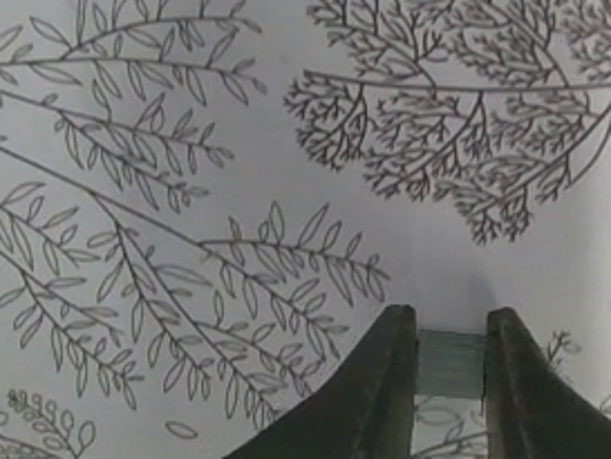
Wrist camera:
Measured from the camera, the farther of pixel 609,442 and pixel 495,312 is pixel 495,312.
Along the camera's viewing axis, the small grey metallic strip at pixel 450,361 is 0.149 m out.
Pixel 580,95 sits 0.138 m from the camera.
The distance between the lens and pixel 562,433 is 0.088 m.
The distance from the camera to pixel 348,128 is 0.147 m.
